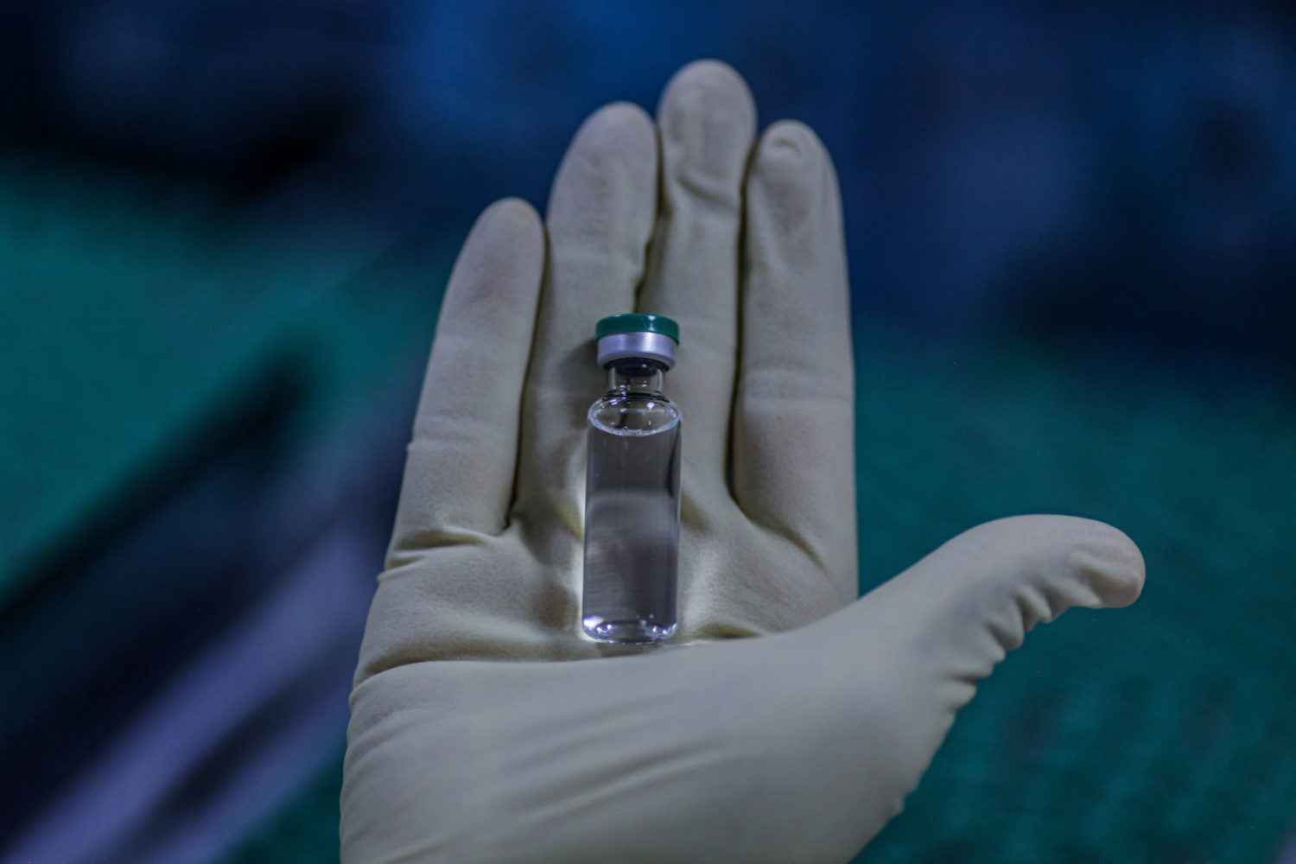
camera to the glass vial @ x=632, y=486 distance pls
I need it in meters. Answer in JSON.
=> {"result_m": 0.152}
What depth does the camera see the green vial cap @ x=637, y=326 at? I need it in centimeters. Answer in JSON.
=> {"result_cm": 14.9}
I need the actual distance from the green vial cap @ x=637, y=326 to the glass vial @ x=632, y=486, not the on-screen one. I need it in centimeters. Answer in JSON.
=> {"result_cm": 2.7}
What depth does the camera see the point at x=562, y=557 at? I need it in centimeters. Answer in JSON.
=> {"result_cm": 15.3}
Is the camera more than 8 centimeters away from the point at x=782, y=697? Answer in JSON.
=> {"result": true}
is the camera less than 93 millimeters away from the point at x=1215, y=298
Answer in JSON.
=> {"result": false}
